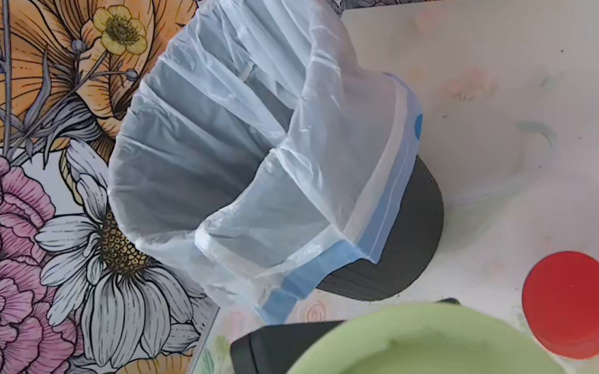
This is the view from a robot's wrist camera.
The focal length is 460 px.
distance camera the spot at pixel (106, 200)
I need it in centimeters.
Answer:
67.4 centimetres.
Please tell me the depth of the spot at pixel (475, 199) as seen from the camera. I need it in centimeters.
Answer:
50.4 centimetres.
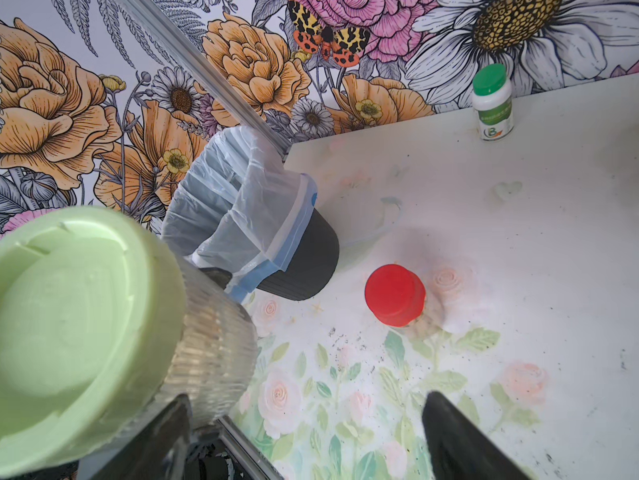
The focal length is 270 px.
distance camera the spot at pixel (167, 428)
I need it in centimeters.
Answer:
7.2 centimetres.
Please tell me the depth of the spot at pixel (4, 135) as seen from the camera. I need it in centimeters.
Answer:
45.5 centimetres.
